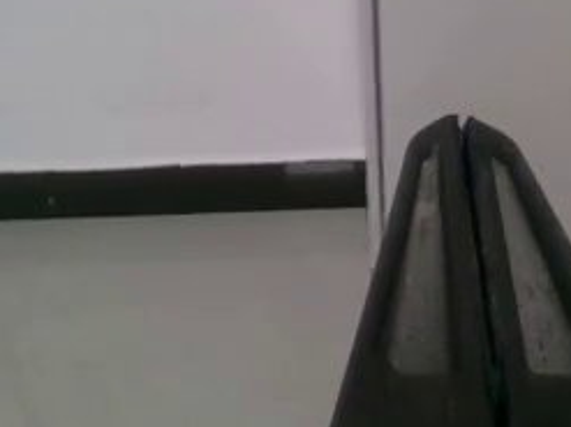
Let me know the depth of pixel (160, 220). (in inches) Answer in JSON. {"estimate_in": 28.7}
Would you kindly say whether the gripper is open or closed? Closed
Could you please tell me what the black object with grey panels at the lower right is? The gripper's fingers
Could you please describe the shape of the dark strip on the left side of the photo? It is a long, straight, narrow horizontal band.
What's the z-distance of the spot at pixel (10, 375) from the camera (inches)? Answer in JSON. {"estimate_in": 25.1}
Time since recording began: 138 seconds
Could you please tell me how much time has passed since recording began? 138 seconds
